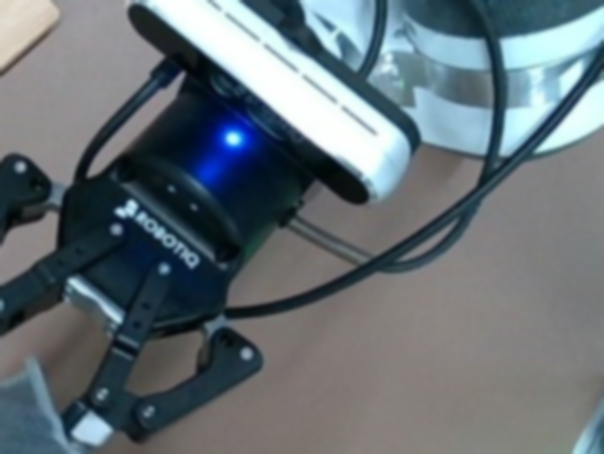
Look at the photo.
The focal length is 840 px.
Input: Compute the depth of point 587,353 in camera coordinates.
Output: 0.892 m
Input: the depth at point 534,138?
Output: 0.378 m
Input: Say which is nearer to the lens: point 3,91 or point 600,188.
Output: point 3,91
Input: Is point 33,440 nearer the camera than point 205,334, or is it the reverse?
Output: point 33,440
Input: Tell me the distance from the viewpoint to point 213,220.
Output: 0.335 m
